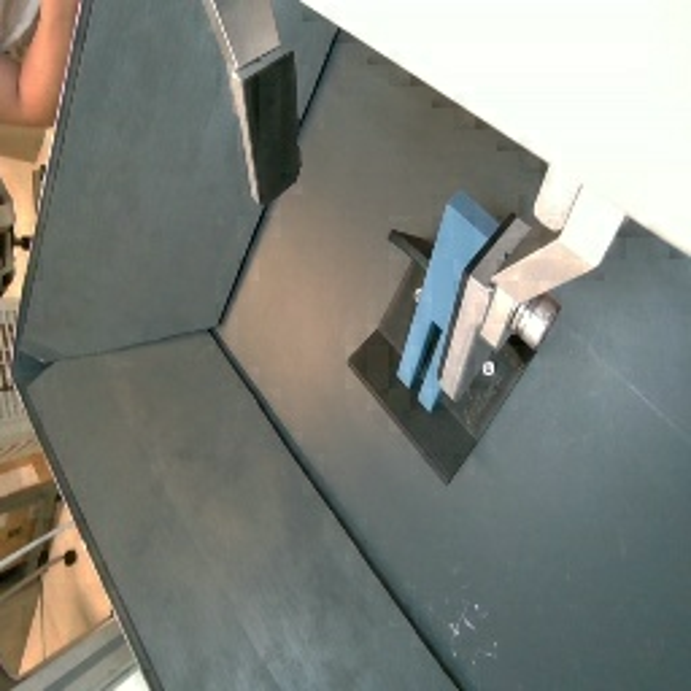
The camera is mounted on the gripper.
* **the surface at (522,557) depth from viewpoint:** 35.6 centimeters
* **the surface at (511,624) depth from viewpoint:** 36.4 centimeters
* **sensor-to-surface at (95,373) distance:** 51.4 centimeters
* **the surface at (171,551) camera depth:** 43.3 centimeters
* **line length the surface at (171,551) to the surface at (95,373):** 20.1 centimeters
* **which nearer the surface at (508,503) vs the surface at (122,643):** the surface at (508,503)
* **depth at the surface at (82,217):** 45.5 centimeters
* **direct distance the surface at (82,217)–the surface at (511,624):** 52.5 centimeters
